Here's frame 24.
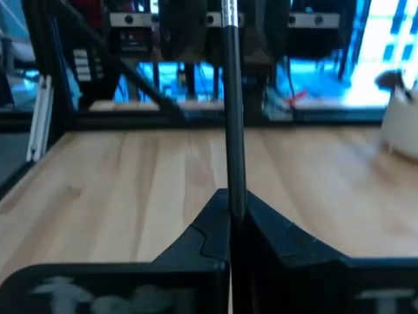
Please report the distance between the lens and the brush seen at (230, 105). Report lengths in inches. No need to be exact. 4 inches
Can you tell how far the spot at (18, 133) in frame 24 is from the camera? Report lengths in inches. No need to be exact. 21 inches
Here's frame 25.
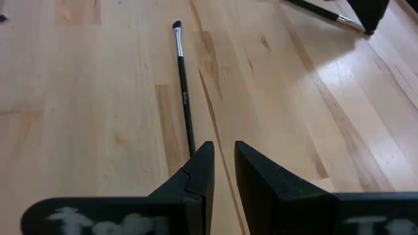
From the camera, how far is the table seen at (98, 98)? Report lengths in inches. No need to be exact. 7 inches
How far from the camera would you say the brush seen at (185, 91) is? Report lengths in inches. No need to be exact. 8 inches
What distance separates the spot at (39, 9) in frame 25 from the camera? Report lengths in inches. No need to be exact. 8 inches
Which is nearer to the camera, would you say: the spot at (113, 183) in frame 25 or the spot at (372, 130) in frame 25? the spot at (113, 183) in frame 25
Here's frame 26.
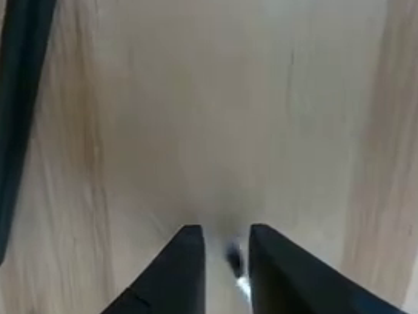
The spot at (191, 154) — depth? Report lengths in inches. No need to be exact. 4 inches
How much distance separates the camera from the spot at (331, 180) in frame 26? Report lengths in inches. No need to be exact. 4 inches
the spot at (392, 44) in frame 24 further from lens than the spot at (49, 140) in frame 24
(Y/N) Y
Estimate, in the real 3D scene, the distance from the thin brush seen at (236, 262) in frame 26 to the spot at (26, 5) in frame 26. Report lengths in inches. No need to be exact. 3 inches
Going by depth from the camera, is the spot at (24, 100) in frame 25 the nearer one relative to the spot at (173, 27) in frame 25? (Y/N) Y
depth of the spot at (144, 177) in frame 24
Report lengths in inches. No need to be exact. 16 inches
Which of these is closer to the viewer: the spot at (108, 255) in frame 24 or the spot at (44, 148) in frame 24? the spot at (108, 255) in frame 24
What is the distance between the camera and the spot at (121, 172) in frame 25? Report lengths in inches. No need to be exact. 6 inches
